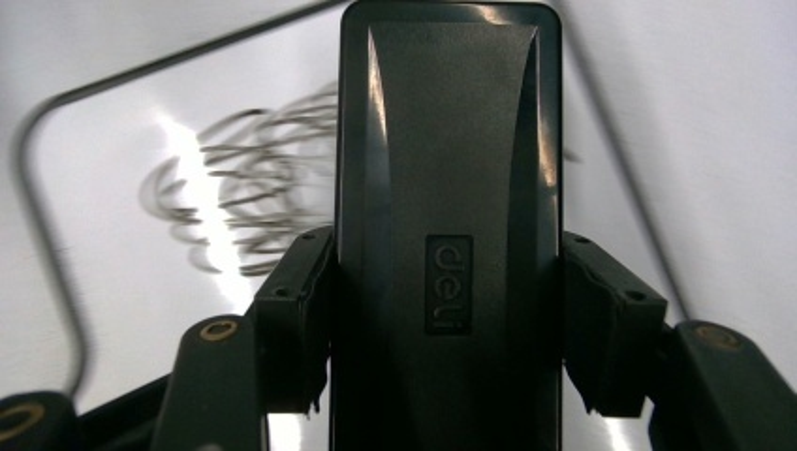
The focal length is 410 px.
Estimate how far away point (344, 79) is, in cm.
7.9
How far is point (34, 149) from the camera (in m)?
0.113
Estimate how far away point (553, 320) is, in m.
0.077
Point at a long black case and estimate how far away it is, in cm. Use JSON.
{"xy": [446, 341], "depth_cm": 7.6}
